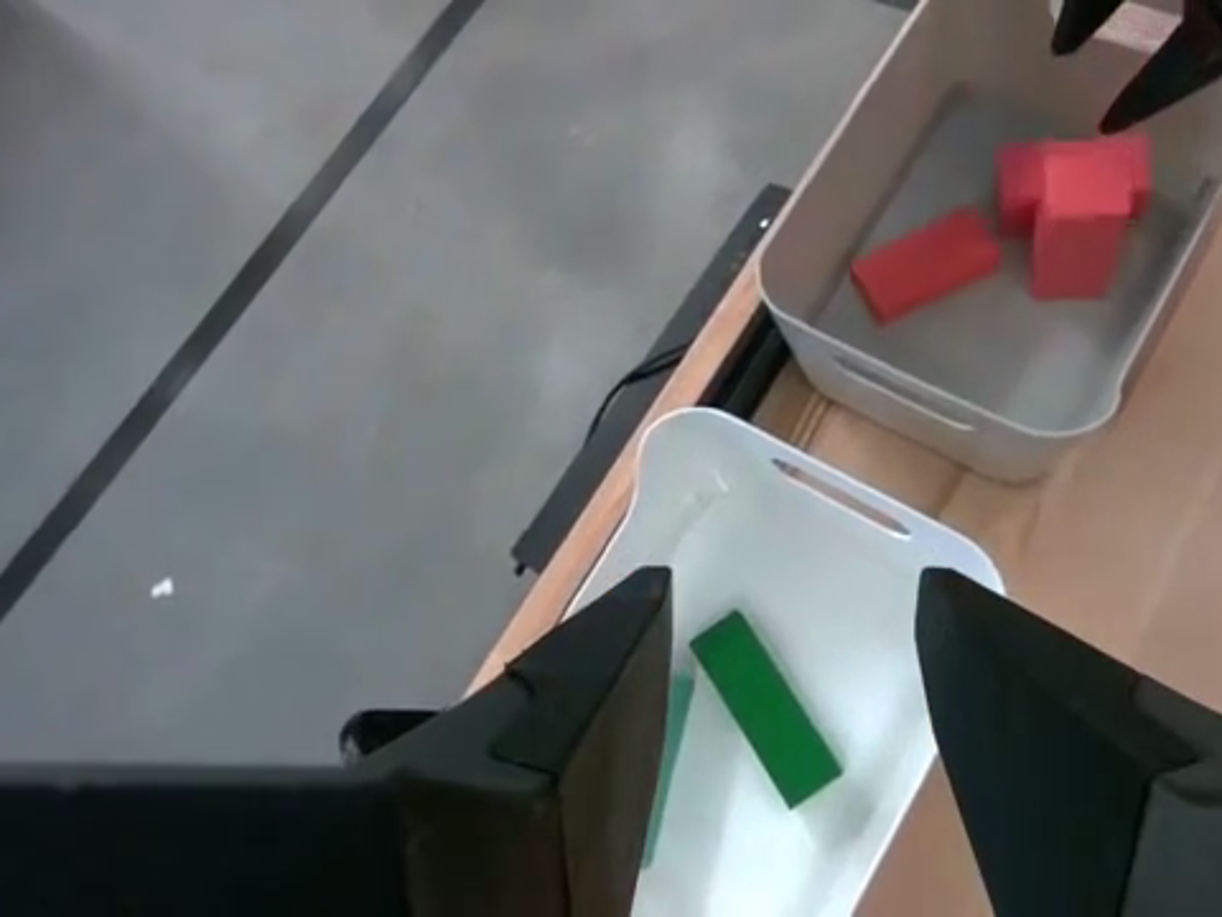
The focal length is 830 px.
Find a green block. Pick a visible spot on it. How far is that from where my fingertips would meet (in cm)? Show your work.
Where the fingertips would meet: pixel (810, 609), depth ≈ 11.0 cm
Green block: pixel (787, 742), depth ≈ 31.4 cm
Forward = object depth - fingertip depth = 31.4 - 11.0 = 20.4 cm
Right of the fingertips ≈ 1.1 cm
Down from the fingertips ≈ 8.7 cm
Total distance = √(forward² + right² + down²) = √(20.4² + 1.1² + 8.7²) = 22.2 cm
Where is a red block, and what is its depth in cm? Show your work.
Position in the image: (922, 266)
Opposite edges: (861, 295), (991, 233)
Span in the image = √((991 - 861)² + (295 - 233)²) = 144 px
Real span ≈ 6.5 cm
Distance = focal length × real span / span in the image = 830 × 6.5 / 144 = 37.5 cm
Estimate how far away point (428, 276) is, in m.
1.47
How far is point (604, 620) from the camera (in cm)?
8.6
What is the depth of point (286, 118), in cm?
166.4
